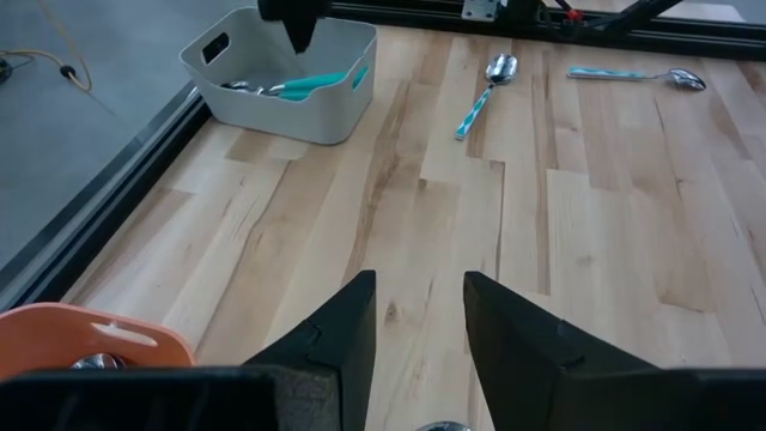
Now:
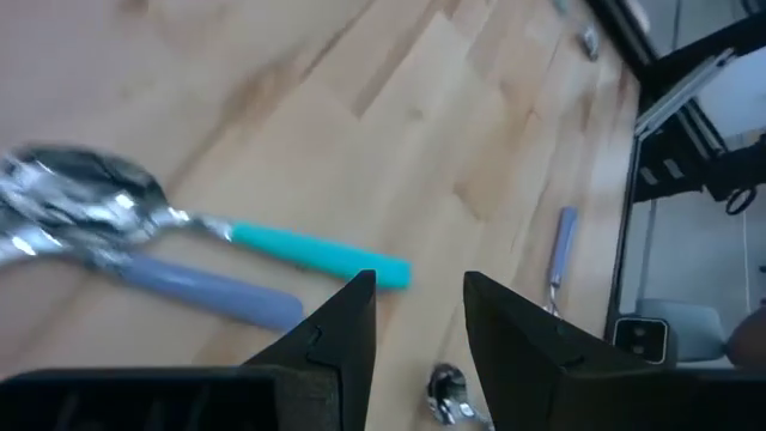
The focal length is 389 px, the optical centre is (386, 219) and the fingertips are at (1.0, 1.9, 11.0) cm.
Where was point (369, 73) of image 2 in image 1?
[533, 256]
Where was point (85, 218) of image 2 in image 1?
out of view
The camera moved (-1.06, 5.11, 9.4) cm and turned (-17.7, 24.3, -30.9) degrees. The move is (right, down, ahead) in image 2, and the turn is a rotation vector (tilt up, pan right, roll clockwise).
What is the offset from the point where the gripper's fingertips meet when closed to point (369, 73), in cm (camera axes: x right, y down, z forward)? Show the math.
In image 1: (533, 256)
Lens distortion: small
With the camera's turn undone = (533, 256) rotated by (17.7, -24.3, 30.9) degrees = (362, 164)
Shift in y = 164 − 73 = 91 px
Pixels from centre = 164 − 219 = -55 px
Depth = (focal length × move down − pixels from centre × move ahead) / shift = (389 × 5.11 − (-55) × 9.4) / 91 = (1987.79 − (-517)) / 91 = 2504.79 / 91 = 27.5 cm
Right of the camera = (x − centre x) × depth / focal length = (369 − 386) × 27.5 / 389 = -1.2 cm
Down from the camera = (y − centre y) × depth / focal length = (73 − 219) × 27.5 / 389 = -10.3 cm
Offset = (right, down, depth) − fingertips = (-1.2, -10.3, 27.5) − (1.0, 1.9, 11.0) = (-2.2, -12.2, 16.5) cm
If I closed now, would that point be between the fingertips? no
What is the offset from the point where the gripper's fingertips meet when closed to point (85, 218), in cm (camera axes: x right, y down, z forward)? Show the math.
In image 1: out of view, so can't triangulate
Estimated depth ≈ 15.4 cm
Right of the camera ≈ -12.1 cm
Down from the camera ≈ 0.0 cm
Offset = (right, down, depth) − fingertips = (-12.1, 0.0, 15.4) − (1.0, 1.9, 11.0) = (-13.1, -1.9, 4.4) cm
If I closed now, would that point be between the fingertips? no
